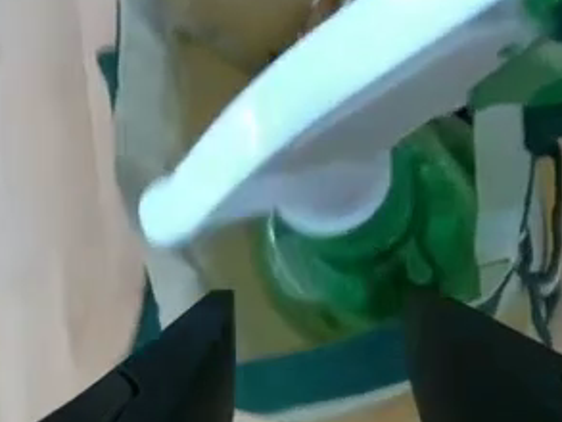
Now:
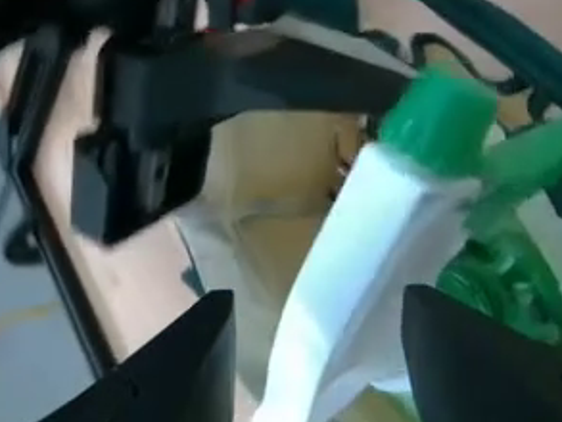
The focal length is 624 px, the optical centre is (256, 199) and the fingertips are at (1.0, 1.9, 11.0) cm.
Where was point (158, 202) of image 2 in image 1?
out of view
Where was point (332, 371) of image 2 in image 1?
[266, 167]
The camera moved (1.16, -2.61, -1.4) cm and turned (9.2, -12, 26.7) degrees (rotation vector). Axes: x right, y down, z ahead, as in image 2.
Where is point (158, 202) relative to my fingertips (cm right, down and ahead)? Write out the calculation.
In image 1: out of view, so can't triangulate
Estimated depth ~ 21.2 cm
Right of the camera = (x - centre x) * depth / focal length = (158 - 256) * 21.2 / 624 = -3.3 cm
Down from the camera = (y - centre y) * depth / focal length = (202 - 199) * 21.2 / 624 = 0.1 cm
Offset = (right, down, depth) - fingertips = (-3.3, 0.1, 21.2) - (1.0, 1.9, 11.0) = (-4.3, -1.8, 10.2) cm
Is that point where the fingertips would close? no
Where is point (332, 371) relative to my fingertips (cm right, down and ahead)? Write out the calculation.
In image 1: (266, 167)
Lens distortion: small
With the camera's turn undone = (266, 167) rotated by (-9.2, 12, -26.7) degrees = (402, 233)
Disparity in y = 233 - 371 = -138 px
Pixels from centre = 233 - 199 = 34 px
Depth = (focal length * move down - pixels from centre * move ahead) / disparity = (624 * (-2.61) - 34 * (-1.4)) / (-138) = (-1628.64 - (-47.6)) / (-138) = -1581.04 / (-138) = 11.5 cm
Right of the camera = (x - centre x) * depth / focal length = (332 - 256) * 11.5 / 624 = 1.4 cm
Down from the camera = (y - centre y) * depth / focal length = (371 - 199) * 11.5 / 624 = 3.2 cm
Offset = (right, down, depth) - fingertips = (1.4, 3.2, 11.5) - (1.0, 1.9, 11.0) = (0.4, 1.3, 0.5) cm
Is that point where the fingertips would close? maybe
